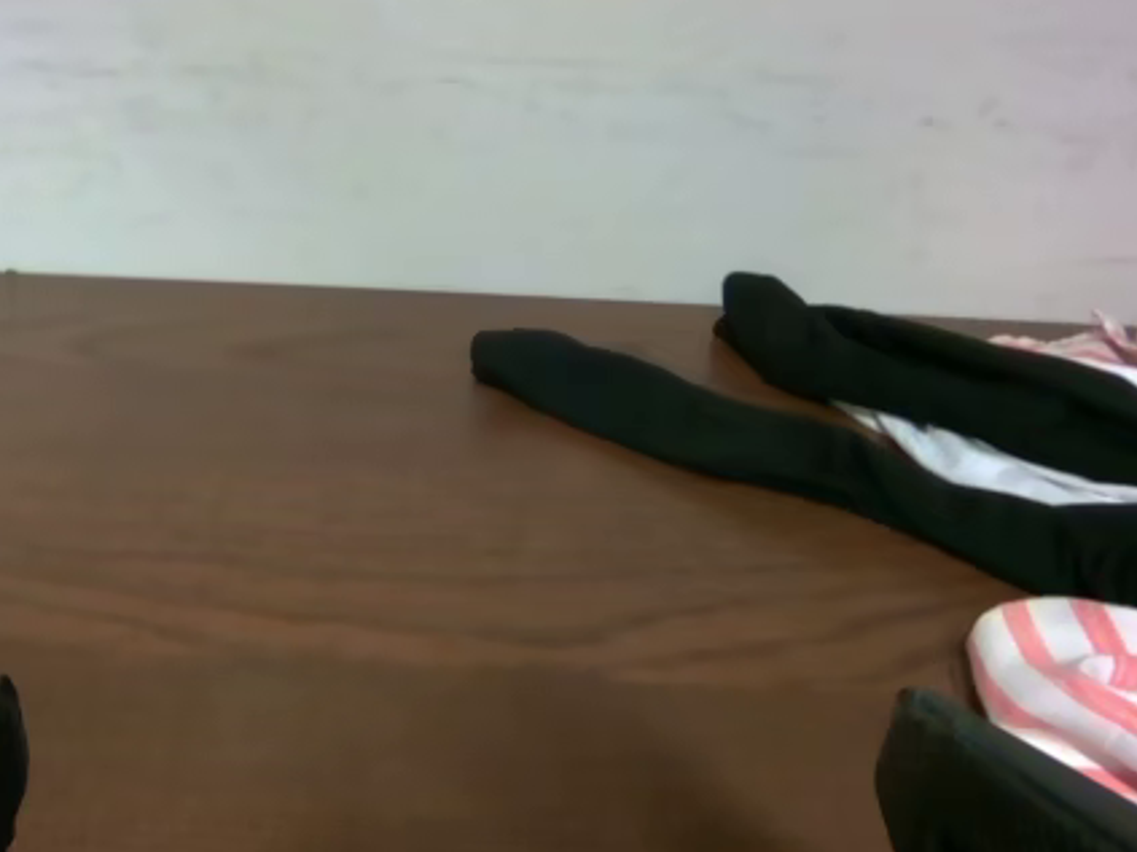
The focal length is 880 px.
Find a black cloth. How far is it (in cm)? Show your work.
Pixel: (1060, 412)
Edges: (982, 439), (1008, 351)
Size in pixels = sqrt((1008 - 982)**2 + (439 - 351)**2) = 92 px
True size ~ 4.5 cm
Depth = focal length * true size / size in pixels = 880 * 4.5 / 92 = 43.0 cm
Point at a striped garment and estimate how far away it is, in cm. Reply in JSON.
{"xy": [1108, 681], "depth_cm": 27.3}
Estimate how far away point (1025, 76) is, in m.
0.512
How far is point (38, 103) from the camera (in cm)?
54.9
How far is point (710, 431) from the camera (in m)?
0.435
